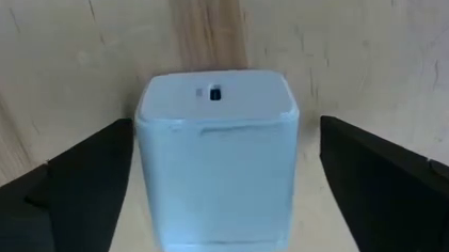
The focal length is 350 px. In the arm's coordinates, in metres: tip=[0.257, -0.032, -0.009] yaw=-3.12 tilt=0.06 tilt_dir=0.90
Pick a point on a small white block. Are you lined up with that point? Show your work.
Small white block: pixel (217, 159)
Spot straight below the gripper: (233, 136)
Offset right in the picture ≈ -0.006 m
Offset up in the picture ≈ 0.011 m, after correcting for the viewing angle (in raw pixels, the point is below the landing spot)
Picture right, in the arm's axes = (cos(yaw), sin(yaw)) = (cos(-3.12), sin(-3.12)) = (-1.000, -0.022)
Picture up, in the arm's axes = (-sin(yaw), cos(yaw)) = (0.022, -1.000)
Move = offset right * picture right + offset up * picture up = -0.006 * (-1.000, -0.022) + 0.011 * (0.022, -1.000) = (0.006, -0.011) m
Goal = tip + move = (0.257, -0.032) + (0.006, -0.011) = (0.263, -0.043) m
Length of the move = sqrt(0.006^2 + (-0.011)^2) = 0.013 m
Lined up (within 0.02 m)? 0.013 < 0.02, so yes
